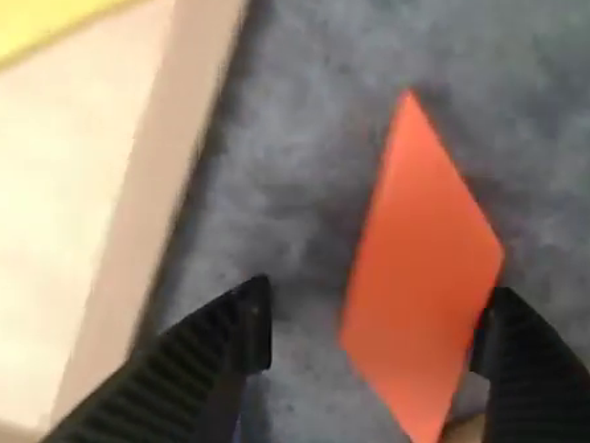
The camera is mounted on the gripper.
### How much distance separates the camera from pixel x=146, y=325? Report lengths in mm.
121 millimetres

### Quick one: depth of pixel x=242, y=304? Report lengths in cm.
10.8 centimetres

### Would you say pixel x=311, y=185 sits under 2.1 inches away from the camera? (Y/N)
N

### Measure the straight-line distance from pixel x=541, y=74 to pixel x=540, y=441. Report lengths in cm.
6.0 centimetres

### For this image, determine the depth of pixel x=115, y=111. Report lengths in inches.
4.0 inches

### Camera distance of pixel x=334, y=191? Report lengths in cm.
11.0 centimetres

